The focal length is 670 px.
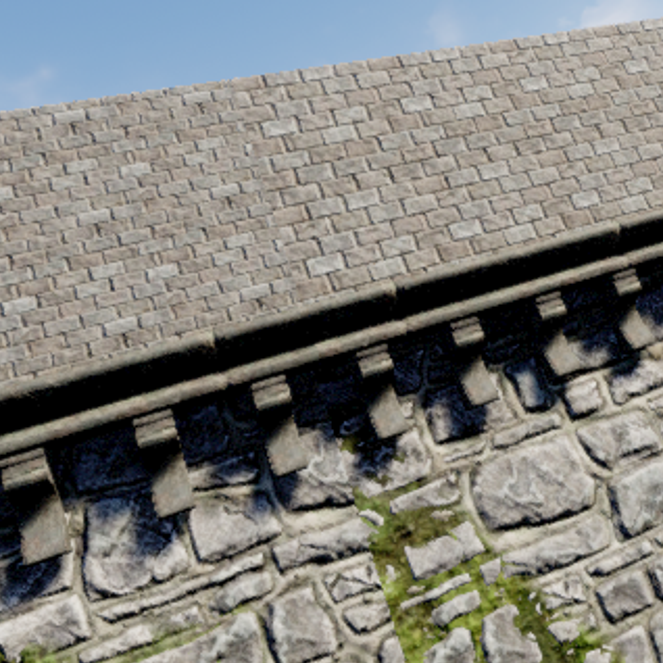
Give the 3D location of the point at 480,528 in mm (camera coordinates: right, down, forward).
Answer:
(1452, 1847, 6499)

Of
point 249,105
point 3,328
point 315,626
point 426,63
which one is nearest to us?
point 3,328

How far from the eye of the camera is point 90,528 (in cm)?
596

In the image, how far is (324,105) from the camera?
264 inches

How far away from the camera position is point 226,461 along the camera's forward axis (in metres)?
6.25

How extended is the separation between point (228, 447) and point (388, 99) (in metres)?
3.86

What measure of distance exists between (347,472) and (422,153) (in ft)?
10.8

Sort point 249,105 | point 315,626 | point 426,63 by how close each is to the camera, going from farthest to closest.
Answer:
point 426,63, point 249,105, point 315,626

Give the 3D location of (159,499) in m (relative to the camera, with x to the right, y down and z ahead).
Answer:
(-1.40, 1.36, 5.92)

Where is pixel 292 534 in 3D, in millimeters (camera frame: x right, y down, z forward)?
(-309, 1764, 6206)

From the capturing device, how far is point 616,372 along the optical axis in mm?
7129

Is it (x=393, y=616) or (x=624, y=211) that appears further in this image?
(x=624, y=211)

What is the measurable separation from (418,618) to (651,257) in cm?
442

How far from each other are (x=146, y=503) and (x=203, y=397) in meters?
1.02

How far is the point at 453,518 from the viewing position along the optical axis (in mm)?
6476

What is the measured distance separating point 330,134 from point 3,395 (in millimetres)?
3708

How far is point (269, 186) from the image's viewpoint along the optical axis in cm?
639

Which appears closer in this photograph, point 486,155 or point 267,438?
point 267,438

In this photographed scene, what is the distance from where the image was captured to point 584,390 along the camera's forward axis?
701 centimetres

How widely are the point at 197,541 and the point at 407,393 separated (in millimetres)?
2311

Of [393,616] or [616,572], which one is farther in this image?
[616,572]

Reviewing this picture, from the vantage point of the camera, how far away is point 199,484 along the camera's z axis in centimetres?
617

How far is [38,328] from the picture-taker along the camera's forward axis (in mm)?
5750
